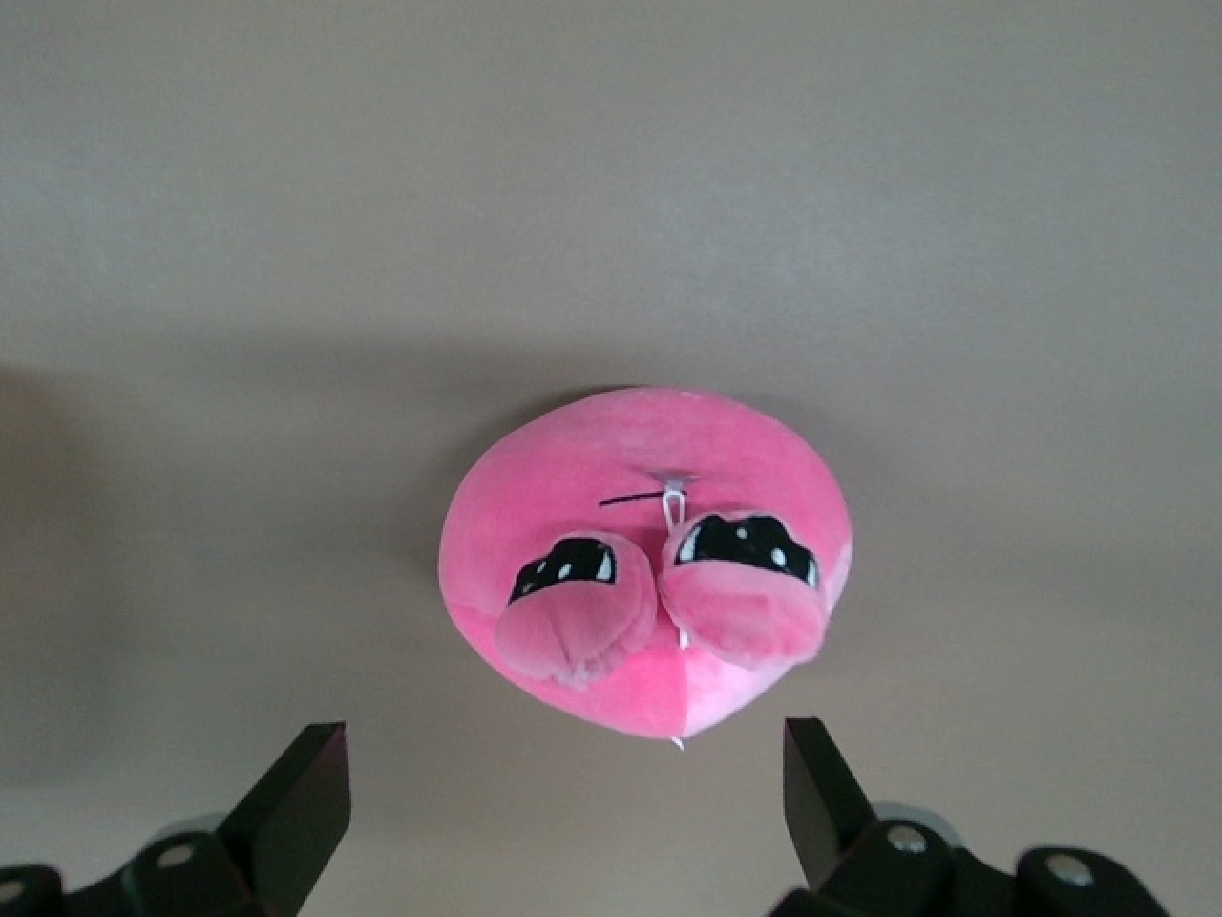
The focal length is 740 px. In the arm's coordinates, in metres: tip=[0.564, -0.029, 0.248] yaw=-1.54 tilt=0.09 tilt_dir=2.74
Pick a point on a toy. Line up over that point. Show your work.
Toy: at (644, 554)
Spot straight below the gripper: (584, 623)
Gap right in the picture: about 0.017 m
Gap up in the picture: about 0.011 m
Picture right, in the arm's axes = (cos(yaw), sin(yaw)) = (cos(-1.54), sin(-1.54)) = (0.031, -1.000)
Picture up, in the arm's axes = (-sin(yaw), cos(yaw)) = (1.000, 0.031)
Move = gap right * picture right + gap up * picture up = 0.017 * (0.031, -1.000) + 0.011 * (1.000, 0.031) = (0.012, -0.017) m
New position = tip + move = (0.564, -0.029) + (0.012, -0.017) = (0.576, -0.046) m
Distance to move = sqrt(0.012^2 + (-0.017)^2) = 0.021 m
Lined up to begin with (within 0.02 m)? 0.021 >= 0.02, so no
